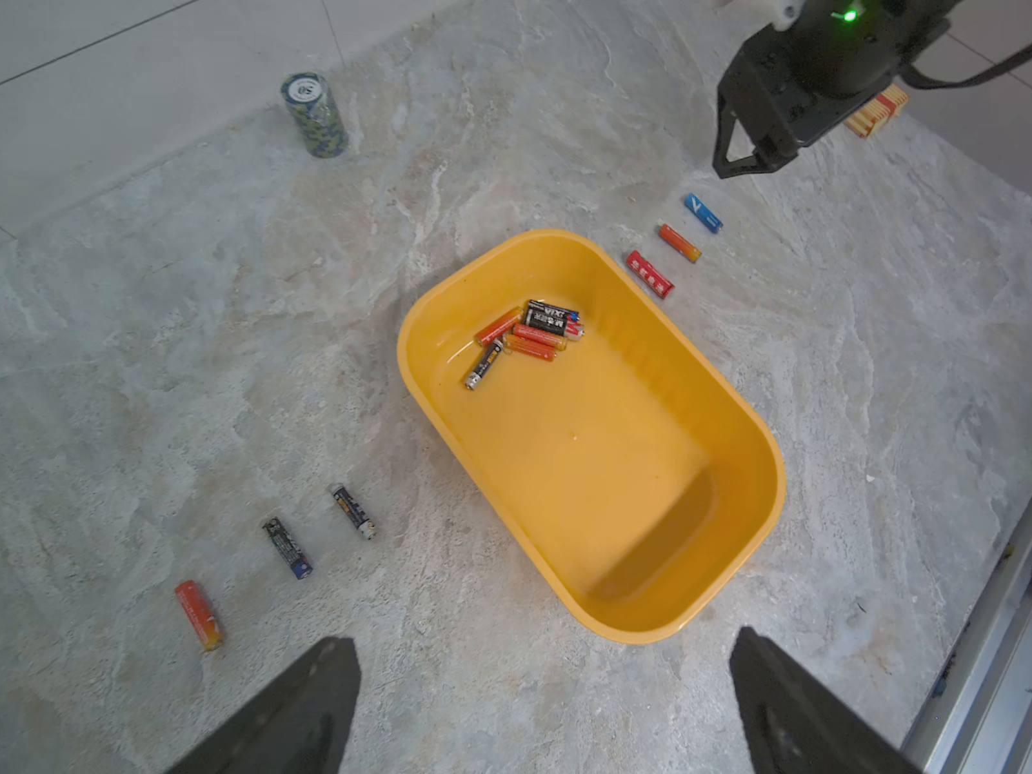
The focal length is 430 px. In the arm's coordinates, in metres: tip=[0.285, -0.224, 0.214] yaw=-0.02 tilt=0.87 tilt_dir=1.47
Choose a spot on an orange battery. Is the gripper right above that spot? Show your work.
Orange battery: at (188, 592)
Going straight down, the gripper lands at: (523, 613)
Gap right in the picture ≈ -0.203 m
Gap up in the picture ≈ 0.012 m
Picture right, in the arm's axes = (cos(yaw), sin(yaw)) = (cos(-0.02), sin(-0.02)) = (1.000, -0.020)
Picture up, in the arm's axes = (-sin(yaw), cos(yaw)) = (0.020, 1.000)
Move = gap right * picture right + gap up * picture up = -0.203 * (1.000, -0.020) + 0.012 * (0.020, 1.000) = (-0.203, 0.016) m
New position = tip + move = (0.285, -0.224) + (-0.203, 0.016) = (0.082, -0.208) m
Distance to move = sqrt((-0.203)^2 + 0.016^2) = 0.204 m
Lined up (within 0.02 m)? 0.204 >= 0.02, so no
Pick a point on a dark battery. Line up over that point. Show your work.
Dark battery: at (278, 536)
Going straight down, the gripper lands at: (523, 613)
Gap right in the picture ≈ -0.158 m
Gap up in the picture ≈ 0.044 m
Picture right, in the arm's axes = (cos(yaw), sin(yaw)) = (cos(-0.02), sin(-0.02)) = (1.000, -0.020)
Picture up, in the arm's axes = (-sin(yaw), cos(yaw)) = (0.020, 1.000)
Move = gap right * picture right + gap up * picture up = -0.158 * (1.000, -0.020) + 0.044 * (0.020, 1.000) = (-0.157, 0.047) m
New position = tip + move = (0.285, -0.224) + (-0.157, 0.047) = (0.128, -0.177) m
Distance to move = sqrt((-0.157)^2 + 0.047^2) = 0.164 m
Lined up to begin with (within 0.02 m)? 0.164 >= 0.02, so no
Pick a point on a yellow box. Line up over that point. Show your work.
Yellow box: at (623, 460)
Going straight down, the gripper lands at: (523, 613)
Gap right in the picture ≈ 0.071 m
Gap up in the picture ≈ 0.095 m
Picture right, in the arm's axes = (cos(yaw), sin(yaw)) = (cos(-0.02), sin(-0.02)) = (1.000, -0.020)
Picture up, in the arm's axes = (-sin(yaw), cos(yaw)) = (0.020, 1.000)
Move = gap right * picture right + gap up * picture up = 0.071 * (1.000, -0.020) + 0.095 * (0.020, 1.000) = (0.073, 0.094) m
New position = tip + move = (0.285, -0.224) + (0.073, 0.094) = (0.358, -0.130) m
Distance to move = sqrt(0.073^2 + 0.094^2) = 0.119 m
Lined up to begin with (within 0.02 m)? 0.119 >= 0.02, so no
